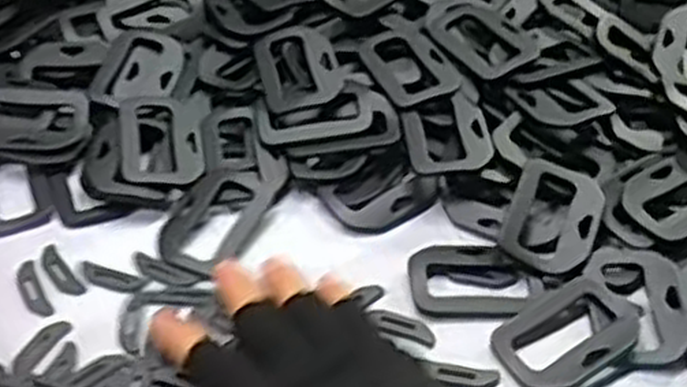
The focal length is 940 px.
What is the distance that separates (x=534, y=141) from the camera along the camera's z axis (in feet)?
1.629

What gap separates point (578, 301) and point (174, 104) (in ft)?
0.775

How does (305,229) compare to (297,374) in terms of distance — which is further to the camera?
(305,229)

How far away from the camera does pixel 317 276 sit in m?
0.437

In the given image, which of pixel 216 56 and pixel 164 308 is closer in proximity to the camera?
pixel 164 308

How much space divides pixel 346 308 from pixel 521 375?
7.9 cm

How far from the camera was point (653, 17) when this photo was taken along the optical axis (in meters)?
0.566

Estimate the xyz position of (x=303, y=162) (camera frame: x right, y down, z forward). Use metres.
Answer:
(-0.021, -0.016, 0.492)

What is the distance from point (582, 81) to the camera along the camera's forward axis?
0.512m

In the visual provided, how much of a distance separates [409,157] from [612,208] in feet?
0.333

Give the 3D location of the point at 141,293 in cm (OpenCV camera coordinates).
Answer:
(-9.4, 4.6, 43.6)

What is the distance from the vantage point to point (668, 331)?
416 millimetres

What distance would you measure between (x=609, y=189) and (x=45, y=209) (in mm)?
282

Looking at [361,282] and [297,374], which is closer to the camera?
[297,374]

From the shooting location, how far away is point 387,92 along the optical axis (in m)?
0.509

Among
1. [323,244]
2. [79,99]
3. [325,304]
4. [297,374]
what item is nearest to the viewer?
[297,374]

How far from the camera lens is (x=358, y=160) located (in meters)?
0.488

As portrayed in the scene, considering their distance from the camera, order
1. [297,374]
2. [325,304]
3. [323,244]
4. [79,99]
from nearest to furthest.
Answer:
[297,374], [325,304], [323,244], [79,99]

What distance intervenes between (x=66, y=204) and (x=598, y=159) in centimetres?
27.3

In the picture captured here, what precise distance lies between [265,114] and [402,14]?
0.120 m

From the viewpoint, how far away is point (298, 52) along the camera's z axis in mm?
528

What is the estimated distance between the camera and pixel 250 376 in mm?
369

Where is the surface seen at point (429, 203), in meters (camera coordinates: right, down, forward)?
(0.043, 0.005, 0.481)
